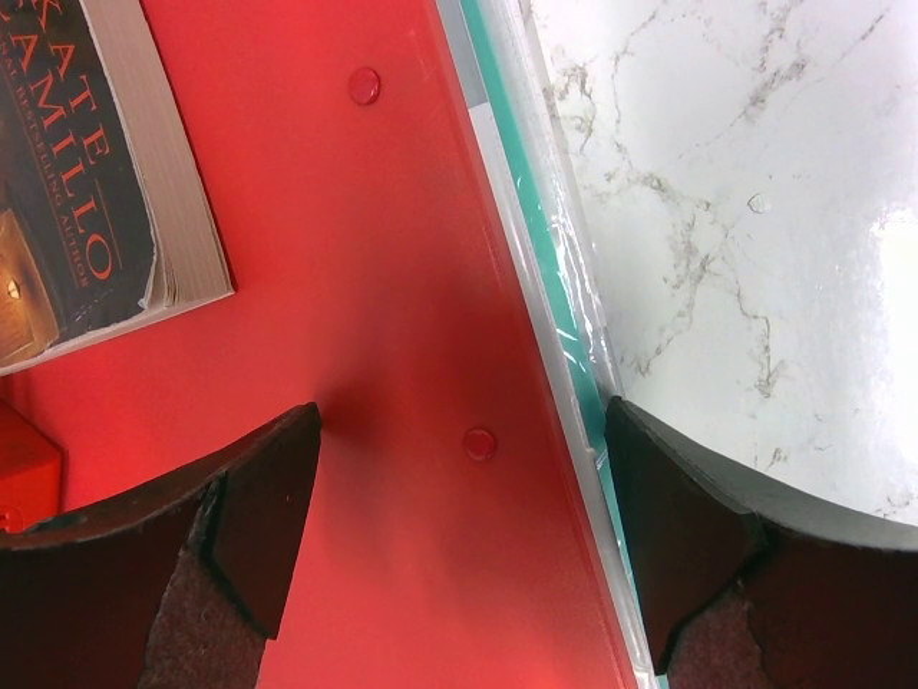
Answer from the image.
### To push the book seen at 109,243 away from the red plastic folder, which side of the book does my hand go on, right or left, from the camera's view? Answer in JSON.
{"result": "right"}

### Which side of the image has the dark cover seen at 78,250 in it, right or left? Answer in JSON.
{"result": "left"}

### If fog creeps into the image from the top edge, which of the book or the red plastic folder is swallowed first? Answer in JSON.
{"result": "the book"}

### If the book were reflected across the gripper in the camera view, which side of the gripper would it end up on, right or left? Answer in JSON.
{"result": "right"}

### Which half of the picture would contain the part of the dark cover seen at 78,250, left or right, after a flip that keeps the top and bottom edges where they are? Answer in JSON.
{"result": "right"}

